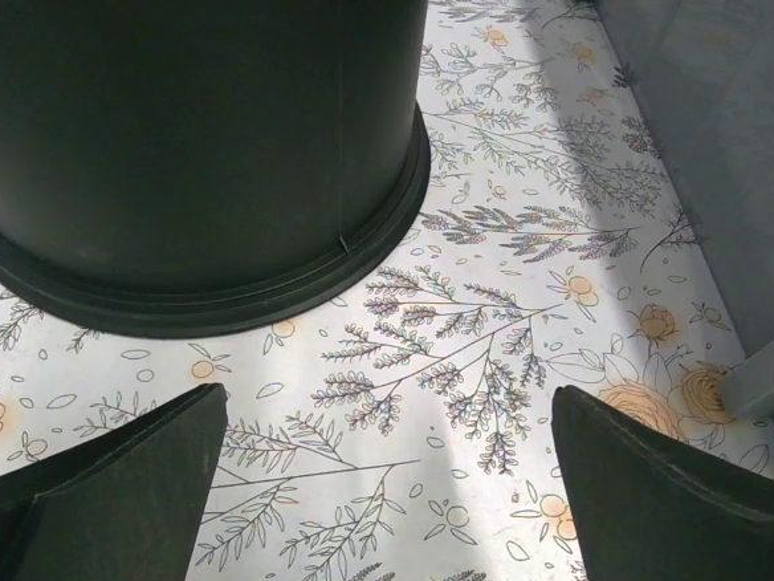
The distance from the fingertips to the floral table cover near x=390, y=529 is 0.078 metres.
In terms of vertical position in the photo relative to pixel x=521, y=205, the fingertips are further down.
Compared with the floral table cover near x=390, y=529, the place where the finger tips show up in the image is higher.
